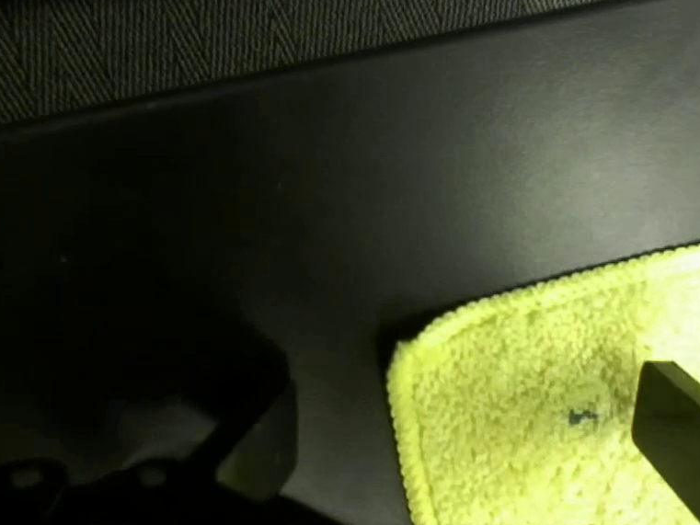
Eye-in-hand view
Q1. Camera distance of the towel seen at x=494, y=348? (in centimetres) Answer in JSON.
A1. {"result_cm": 15.9}

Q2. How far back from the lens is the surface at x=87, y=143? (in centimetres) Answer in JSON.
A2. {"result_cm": 12.8}

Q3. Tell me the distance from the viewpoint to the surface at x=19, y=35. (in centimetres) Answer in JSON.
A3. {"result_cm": 80.0}

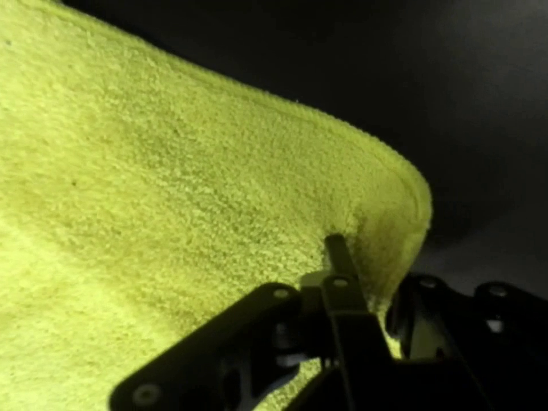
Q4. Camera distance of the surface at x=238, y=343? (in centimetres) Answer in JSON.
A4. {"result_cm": 10.4}

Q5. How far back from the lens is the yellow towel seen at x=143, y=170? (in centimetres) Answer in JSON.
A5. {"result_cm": 17.0}

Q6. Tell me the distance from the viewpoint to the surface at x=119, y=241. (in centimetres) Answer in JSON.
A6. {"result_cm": 18.1}

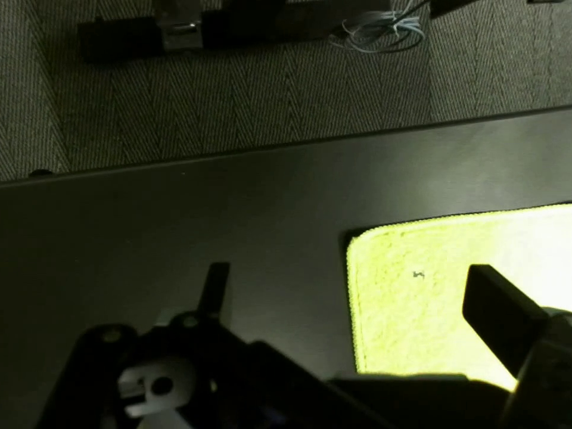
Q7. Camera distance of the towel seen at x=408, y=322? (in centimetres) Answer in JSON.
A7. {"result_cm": 29.5}

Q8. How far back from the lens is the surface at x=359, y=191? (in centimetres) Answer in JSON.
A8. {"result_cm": 27.0}

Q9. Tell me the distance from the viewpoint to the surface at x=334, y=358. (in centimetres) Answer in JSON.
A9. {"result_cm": 29.3}

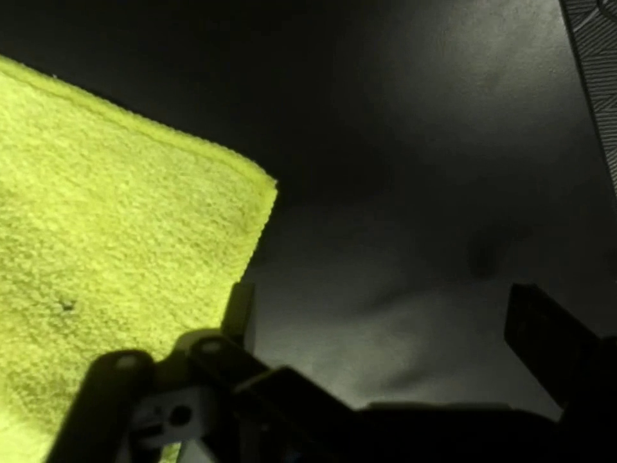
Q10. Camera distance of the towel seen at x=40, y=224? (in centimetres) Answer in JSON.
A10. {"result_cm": 17.8}

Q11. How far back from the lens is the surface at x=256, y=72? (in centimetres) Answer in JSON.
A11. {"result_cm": 16.8}

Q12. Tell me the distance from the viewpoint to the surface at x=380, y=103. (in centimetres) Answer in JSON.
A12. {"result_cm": 17.0}

